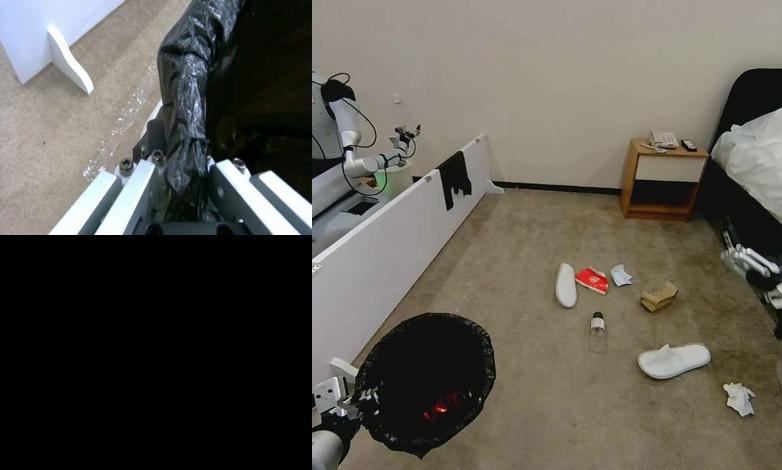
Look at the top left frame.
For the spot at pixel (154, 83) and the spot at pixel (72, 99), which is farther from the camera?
the spot at pixel (154, 83)

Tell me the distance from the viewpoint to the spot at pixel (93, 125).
about 46.9 centimetres

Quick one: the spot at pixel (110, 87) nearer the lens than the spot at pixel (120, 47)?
yes

